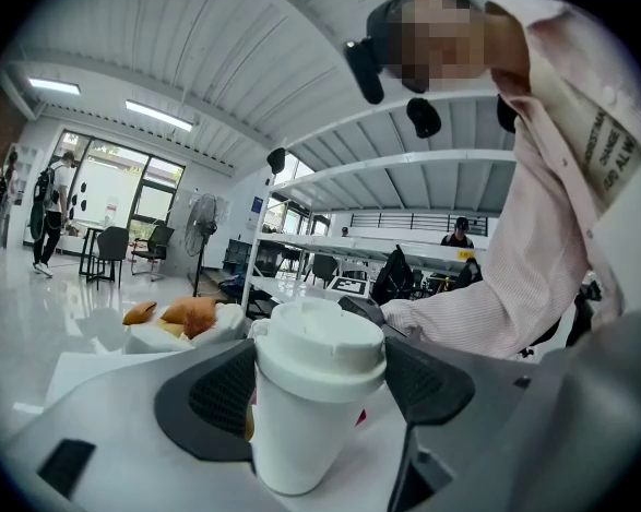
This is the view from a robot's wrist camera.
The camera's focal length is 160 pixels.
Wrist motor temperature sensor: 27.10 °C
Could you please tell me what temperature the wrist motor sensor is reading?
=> 27.10 °C
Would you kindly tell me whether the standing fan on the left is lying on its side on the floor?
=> No, it's upright.
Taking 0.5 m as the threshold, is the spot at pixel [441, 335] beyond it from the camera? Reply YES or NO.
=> NO
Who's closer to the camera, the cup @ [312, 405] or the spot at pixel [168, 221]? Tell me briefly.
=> It looks like the cup @ [312, 405] is nearer.
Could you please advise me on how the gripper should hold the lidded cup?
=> Please grip it gently around the body and keep it upright, so that it isn't crushed and nothing spills.
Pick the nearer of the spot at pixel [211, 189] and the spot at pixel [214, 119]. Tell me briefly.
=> The spot at pixel [214, 119] sits closer.
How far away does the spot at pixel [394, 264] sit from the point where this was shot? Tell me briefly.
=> Somewhere near 0.542 m.
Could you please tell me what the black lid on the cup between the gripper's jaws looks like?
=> The lid on that cup is actually white, not black.
